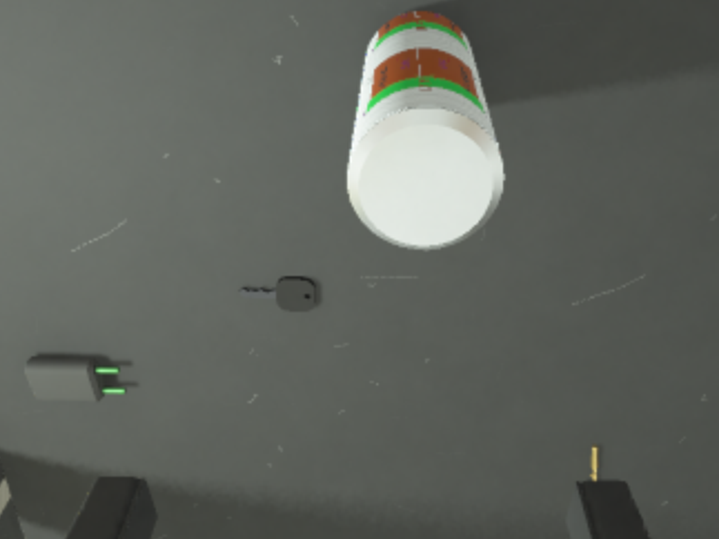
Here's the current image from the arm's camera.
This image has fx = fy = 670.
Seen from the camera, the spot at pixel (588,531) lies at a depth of 11 cm.
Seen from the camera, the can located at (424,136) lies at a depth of 22 cm.
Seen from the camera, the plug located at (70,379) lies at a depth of 45 cm.
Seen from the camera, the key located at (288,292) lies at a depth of 41 cm.
